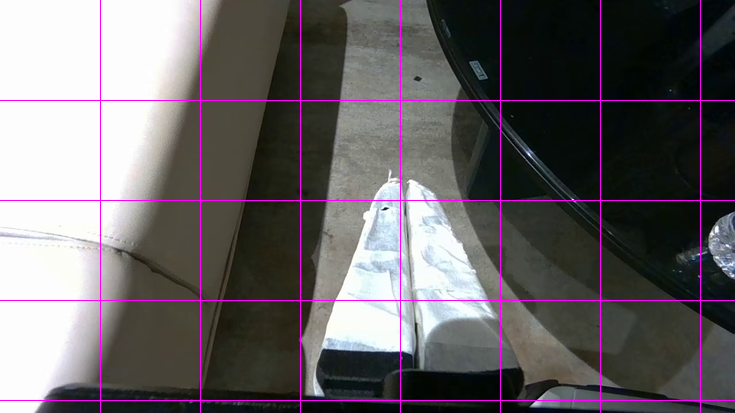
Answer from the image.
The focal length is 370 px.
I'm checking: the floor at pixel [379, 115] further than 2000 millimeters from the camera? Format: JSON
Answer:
{"value": false}
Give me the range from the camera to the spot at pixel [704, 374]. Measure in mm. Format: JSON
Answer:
{"value_mm": 670}
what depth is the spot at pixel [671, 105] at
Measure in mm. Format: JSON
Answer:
{"value_mm": 375}
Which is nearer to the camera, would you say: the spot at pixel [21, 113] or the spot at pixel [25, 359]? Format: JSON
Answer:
{"value": "spot at pixel [25, 359]"}
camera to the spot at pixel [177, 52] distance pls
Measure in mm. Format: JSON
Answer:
{"value_mm": 370}
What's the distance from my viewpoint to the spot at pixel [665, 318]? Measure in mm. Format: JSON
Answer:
{"value_mm": 713}
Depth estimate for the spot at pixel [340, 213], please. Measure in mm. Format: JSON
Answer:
{"value_mm": 768}
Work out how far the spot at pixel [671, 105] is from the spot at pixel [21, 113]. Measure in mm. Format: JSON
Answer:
{"value_mm": 612}
